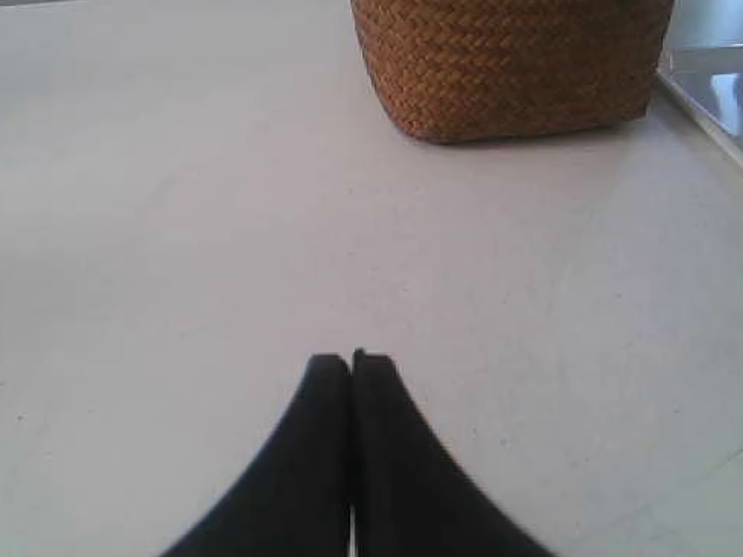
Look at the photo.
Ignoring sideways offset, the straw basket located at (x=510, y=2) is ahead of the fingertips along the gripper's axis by thirty-one centimetres.
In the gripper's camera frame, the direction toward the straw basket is up.
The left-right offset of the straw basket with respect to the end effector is nine centimetres right.
